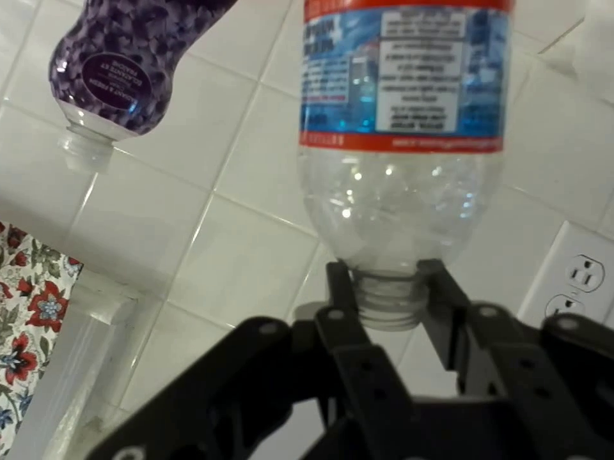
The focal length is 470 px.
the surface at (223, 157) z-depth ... 0.429 m
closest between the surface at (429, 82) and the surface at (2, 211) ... The surface at (429, 82)
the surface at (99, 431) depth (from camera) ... 0.433 m
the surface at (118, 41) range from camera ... 0.256 m
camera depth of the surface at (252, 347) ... 0.111 m
